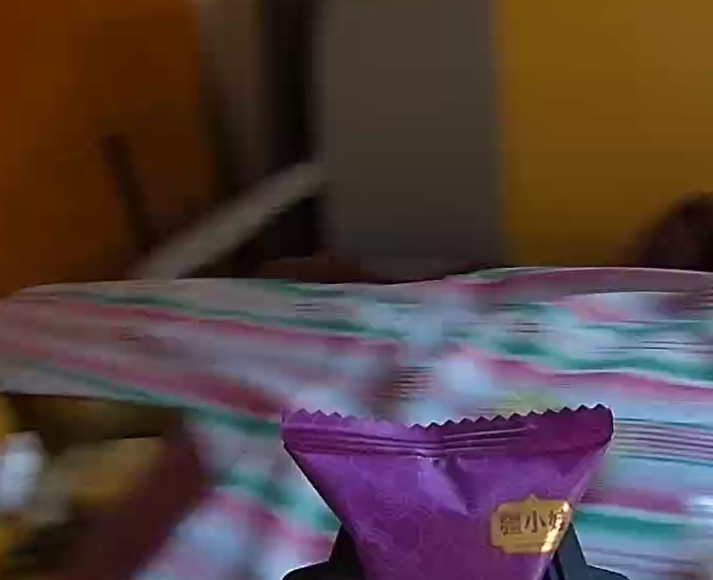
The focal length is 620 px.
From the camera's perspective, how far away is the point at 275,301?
0.605m

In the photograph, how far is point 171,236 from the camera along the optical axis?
4.882ft

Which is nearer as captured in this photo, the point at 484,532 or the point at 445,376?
the point at 484,532

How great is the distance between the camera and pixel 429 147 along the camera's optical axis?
1.028m

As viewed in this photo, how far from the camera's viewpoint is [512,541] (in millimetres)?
90

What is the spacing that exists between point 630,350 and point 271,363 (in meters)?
0.279

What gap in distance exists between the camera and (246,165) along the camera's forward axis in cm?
162.2

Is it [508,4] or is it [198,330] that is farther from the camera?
[508,4]

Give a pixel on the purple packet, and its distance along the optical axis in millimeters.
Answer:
[448, 517], 92 millimeters

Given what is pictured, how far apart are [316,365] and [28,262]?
0.948m

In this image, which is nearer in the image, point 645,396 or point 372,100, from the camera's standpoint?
point 645,396

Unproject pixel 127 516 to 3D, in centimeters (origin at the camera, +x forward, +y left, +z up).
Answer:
(30.5, 12.7, -11.8)

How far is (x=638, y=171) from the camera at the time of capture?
2.753 feet

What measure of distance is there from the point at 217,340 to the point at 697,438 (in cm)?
41.3

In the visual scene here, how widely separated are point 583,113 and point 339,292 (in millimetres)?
524

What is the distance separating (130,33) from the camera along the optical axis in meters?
1.330

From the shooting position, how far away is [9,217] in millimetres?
1116

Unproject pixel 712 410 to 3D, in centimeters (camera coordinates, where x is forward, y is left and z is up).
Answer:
(33.3, -21.8, -7.2)
